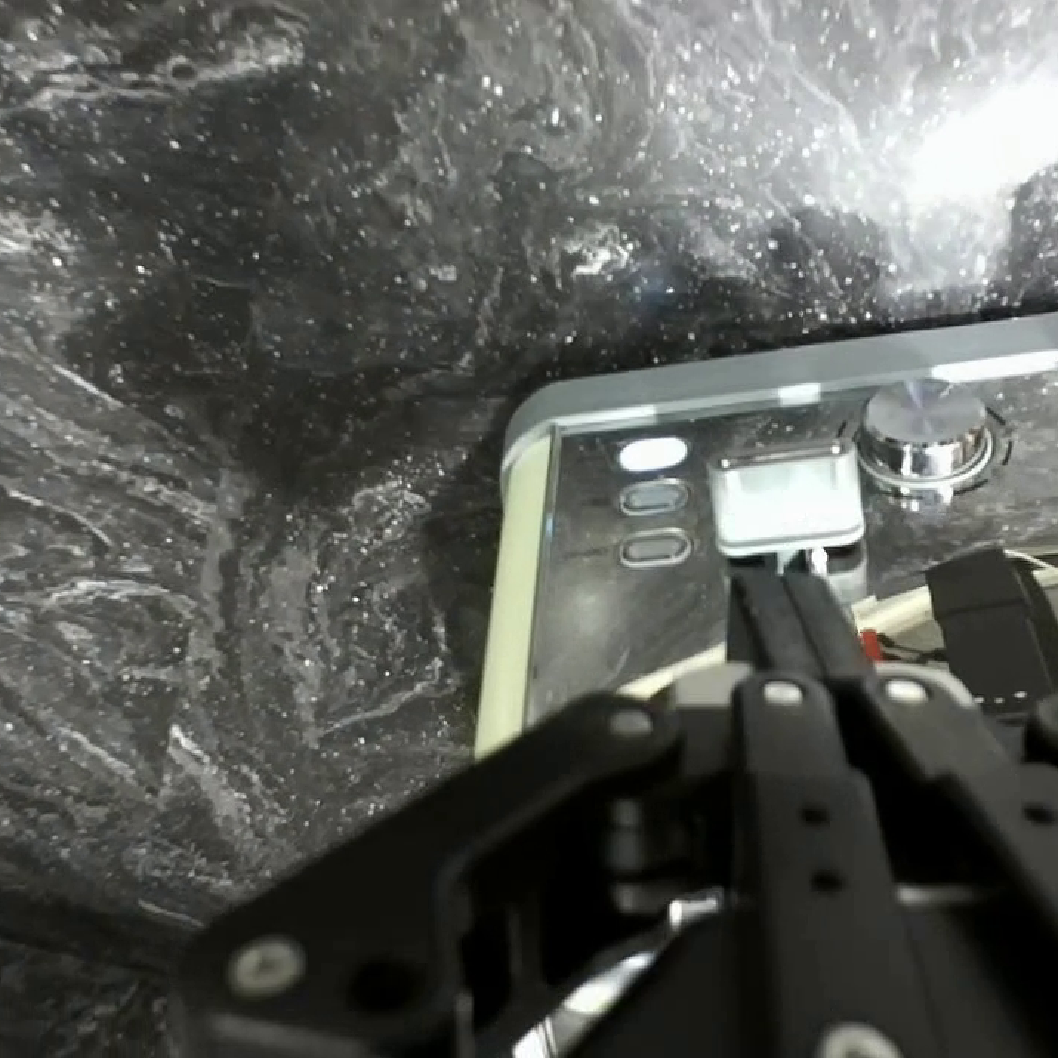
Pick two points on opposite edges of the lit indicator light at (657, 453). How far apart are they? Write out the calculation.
True span ≈ 1.7 cm
Edges: (617, 458), (687, 451)
Span in pixels = √((687 − 617)² + (458 − 451)²) = 70 px
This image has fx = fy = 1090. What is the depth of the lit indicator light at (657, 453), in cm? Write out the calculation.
Distance = focal length × true span / span in pixels = 1090 × 1.7 / 70 = 26.5 cm
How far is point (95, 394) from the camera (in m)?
0.322
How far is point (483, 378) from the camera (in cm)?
31.0
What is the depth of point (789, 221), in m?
0.275
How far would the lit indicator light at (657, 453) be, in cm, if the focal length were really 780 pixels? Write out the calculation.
Distance = focal length × true span / span in pixels = 780 × 1.7 / 70 = 18.9 cm
